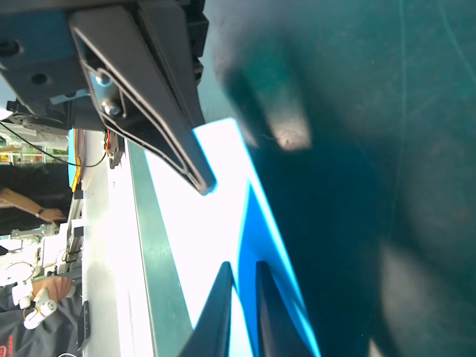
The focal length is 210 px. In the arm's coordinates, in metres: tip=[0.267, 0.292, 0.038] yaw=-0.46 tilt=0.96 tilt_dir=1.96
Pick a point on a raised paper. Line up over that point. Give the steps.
Raised paper: at (260, 226)
Spot straight below the gripper: (239, 279)
Offset right in the image ≈ 0.009 m
Offset up in the image ≈ 0.022 m
Image right, in the arm's axes = (cos(yaw), sin(yaw)) = (cos(-0.46), sin(-0.46)) = (0.896, -0.444)
Image up, in the arm's axes = (-sin(yaw), cos(yaw)) = (0.444, 0.896)
Move = offset right × image right + offset up × image up = 0.009 × (0.896, -0.444) + 0.022 × (0.444, 0.896) = (0.018, 0.016) m
Goal = tip + move = (0.267, 0.292) + (0.018, 0.016) = (0.285, 0.308) m
Length of the move = √(0.018² + 0.016²) = 0.024 m
Lined up to begin with (within 0.02 m)? 0.024 ≥ 0.02, so no
